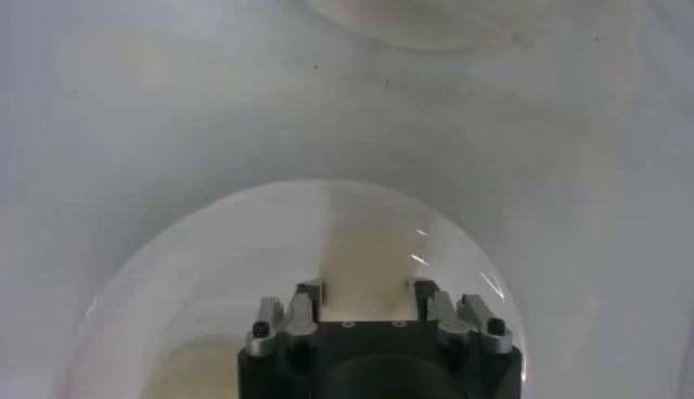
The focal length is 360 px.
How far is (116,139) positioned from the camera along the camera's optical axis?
0.226m

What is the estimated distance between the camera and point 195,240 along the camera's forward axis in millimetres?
229

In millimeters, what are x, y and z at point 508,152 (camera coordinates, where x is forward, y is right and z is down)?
(279, 122, -40)

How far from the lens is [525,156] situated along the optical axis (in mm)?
282

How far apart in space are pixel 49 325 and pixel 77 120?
0.427ft

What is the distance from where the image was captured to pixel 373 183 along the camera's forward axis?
259 mm

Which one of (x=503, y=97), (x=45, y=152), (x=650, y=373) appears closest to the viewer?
(x=45, y=152)

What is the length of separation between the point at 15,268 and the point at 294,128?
193 mm

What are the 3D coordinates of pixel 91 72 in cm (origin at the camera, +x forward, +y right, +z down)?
(22.1, -16.1, -8.1)

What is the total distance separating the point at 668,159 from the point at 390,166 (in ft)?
0.819

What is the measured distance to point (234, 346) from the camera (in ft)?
0.798

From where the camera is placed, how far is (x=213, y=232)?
231 mm

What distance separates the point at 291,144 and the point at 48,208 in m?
0.155

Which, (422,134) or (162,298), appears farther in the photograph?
(422,134)

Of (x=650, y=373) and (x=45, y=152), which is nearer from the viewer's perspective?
(x=45, y=152)

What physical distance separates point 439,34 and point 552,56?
0.096 meters

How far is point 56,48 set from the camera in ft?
0.710

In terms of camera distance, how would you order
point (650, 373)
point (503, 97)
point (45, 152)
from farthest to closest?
point (650, 373), point (503, 97), point (45, 152)

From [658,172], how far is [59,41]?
0.457 meters

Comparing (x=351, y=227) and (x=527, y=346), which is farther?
(x=527, y=346)

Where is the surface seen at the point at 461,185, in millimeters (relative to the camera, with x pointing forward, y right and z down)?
(273, 84, -13)

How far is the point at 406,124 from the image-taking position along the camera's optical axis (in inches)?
10.31

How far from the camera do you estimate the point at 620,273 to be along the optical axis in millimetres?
307
